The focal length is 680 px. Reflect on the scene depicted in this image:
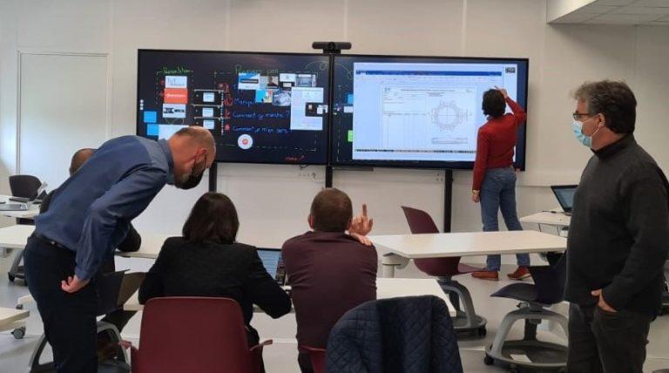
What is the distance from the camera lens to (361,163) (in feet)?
21.9

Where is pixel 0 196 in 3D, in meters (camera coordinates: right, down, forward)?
(-2.82, 0.08, 5.77)

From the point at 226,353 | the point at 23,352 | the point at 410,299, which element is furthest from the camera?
the point at 23,352

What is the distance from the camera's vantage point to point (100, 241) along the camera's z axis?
2.15m

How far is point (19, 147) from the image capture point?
7.11 metres

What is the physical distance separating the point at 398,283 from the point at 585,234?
0.98 metres

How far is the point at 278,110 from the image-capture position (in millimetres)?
6656

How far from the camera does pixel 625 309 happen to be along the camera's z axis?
221 cm

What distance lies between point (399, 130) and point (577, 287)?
4394mm

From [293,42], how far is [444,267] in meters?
3.36

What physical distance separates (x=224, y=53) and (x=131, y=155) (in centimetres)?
448

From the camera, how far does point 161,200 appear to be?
707 centimetres

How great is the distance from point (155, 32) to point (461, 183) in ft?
11.4

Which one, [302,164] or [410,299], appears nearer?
[410,299]

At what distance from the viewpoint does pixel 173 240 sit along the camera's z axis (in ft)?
8.34

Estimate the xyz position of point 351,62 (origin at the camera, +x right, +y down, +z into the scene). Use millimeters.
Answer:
(164, -1200, 6598)

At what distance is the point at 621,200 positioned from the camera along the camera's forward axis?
2189mm

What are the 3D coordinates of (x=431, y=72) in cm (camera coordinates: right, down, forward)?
(94, -110, 663)

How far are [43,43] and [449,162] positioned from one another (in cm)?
430

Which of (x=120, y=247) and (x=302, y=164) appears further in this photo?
(x=302, y=164)

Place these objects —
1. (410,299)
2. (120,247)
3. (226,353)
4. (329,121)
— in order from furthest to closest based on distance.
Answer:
(329,121) → (120,247) → (226,353) → (410,299)

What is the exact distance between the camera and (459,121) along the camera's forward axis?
6645mm

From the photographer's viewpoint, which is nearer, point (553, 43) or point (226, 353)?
point (226, 353)
